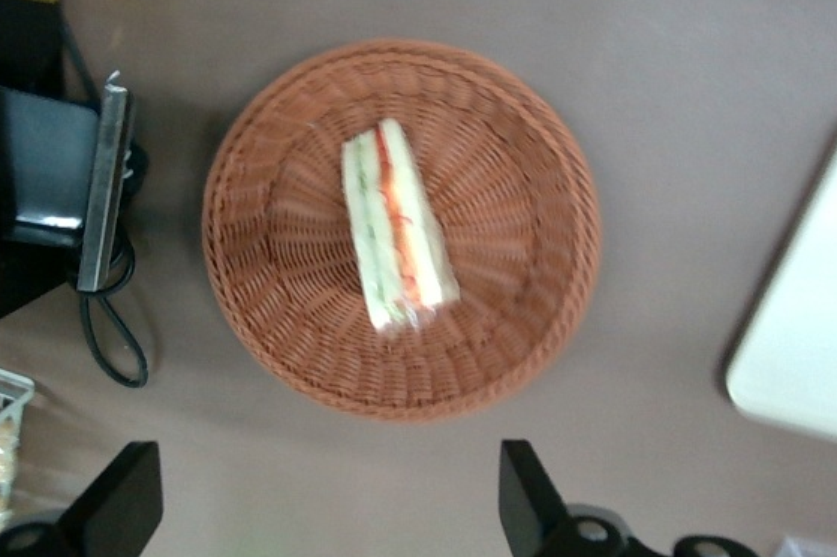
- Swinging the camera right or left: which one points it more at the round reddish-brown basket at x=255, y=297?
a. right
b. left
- b.
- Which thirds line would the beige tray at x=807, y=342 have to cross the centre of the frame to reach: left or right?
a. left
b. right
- a.
